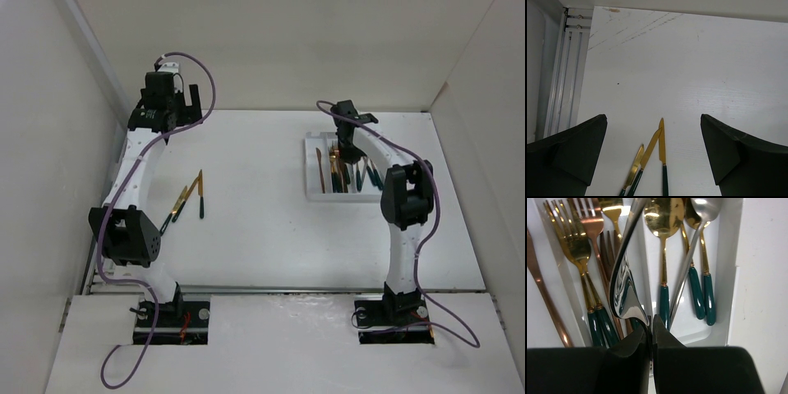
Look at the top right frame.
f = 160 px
The metal rail seen at 563,77 lies to the gripper's left.
Along where the gripper points, the separation between its tips and the metal rail seen at 563,77 is 24.2 cm.
